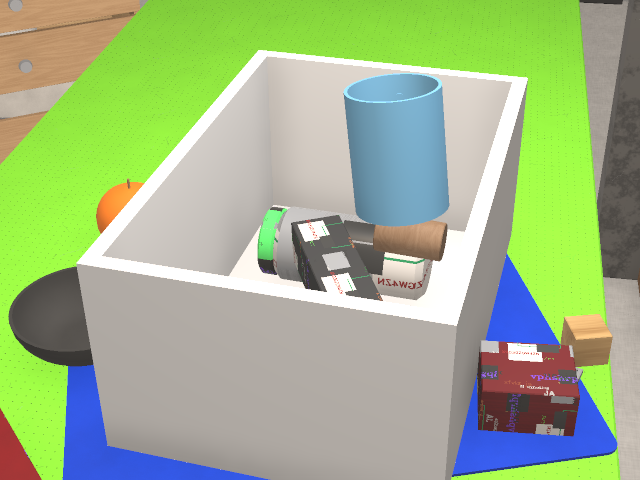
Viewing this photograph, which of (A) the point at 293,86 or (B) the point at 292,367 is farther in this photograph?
(A) the point at 293,86

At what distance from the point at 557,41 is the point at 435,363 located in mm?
914

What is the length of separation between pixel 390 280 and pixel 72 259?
323mm

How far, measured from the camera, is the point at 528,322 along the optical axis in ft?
2.991

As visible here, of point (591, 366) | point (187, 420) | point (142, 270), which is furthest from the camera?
point (591, 366)

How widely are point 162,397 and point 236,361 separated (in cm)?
7.6

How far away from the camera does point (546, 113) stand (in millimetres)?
1264

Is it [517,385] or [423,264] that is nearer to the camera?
[517,385]

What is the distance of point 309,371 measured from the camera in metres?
0.690

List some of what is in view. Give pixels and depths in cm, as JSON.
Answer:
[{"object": "block", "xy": [587, 339], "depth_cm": 84.4}, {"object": "box", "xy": [527, 388], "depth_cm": 77.7}]

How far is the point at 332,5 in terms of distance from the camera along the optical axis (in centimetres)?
158.4

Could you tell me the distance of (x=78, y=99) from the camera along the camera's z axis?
131.4 centimetres

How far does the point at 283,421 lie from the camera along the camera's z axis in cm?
72.2

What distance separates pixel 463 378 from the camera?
0.735m

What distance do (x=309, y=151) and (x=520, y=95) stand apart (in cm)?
22.8

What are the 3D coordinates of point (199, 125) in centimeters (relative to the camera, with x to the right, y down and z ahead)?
(-10.2, -9.7, 86.7)

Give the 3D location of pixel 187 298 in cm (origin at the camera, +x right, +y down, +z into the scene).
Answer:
(-8.8, 3.9, 68.5)

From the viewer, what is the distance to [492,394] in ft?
2.549
